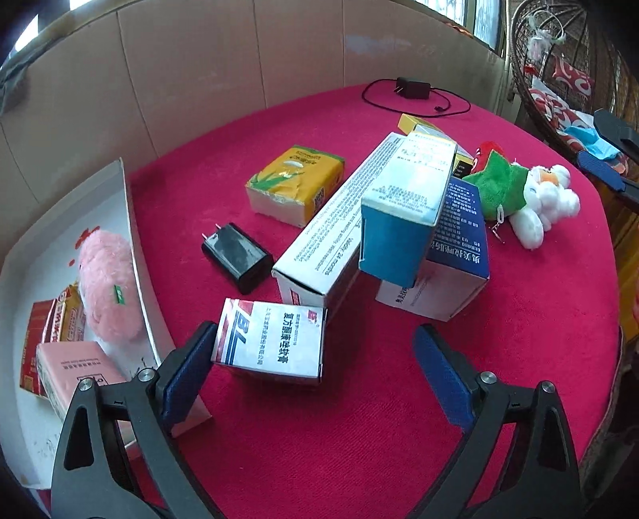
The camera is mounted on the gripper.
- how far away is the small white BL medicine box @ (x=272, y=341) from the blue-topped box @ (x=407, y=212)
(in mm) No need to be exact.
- Approximately 75 mm.
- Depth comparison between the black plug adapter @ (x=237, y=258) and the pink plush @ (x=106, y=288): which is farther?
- the black plug adapter
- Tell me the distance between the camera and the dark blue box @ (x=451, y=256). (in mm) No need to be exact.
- The dark blue box @ (x=451, y=256) sits about 103 mm away.
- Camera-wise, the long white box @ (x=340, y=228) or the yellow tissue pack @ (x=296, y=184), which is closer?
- The long white box is nearer.
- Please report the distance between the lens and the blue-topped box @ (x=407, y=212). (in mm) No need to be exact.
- 68 mm, roughly.
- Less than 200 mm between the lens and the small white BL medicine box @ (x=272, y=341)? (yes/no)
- Yes
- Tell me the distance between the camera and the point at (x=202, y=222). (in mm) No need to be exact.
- Roughly 193 mm.
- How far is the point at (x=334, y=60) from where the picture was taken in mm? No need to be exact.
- Roughly 370 mm.
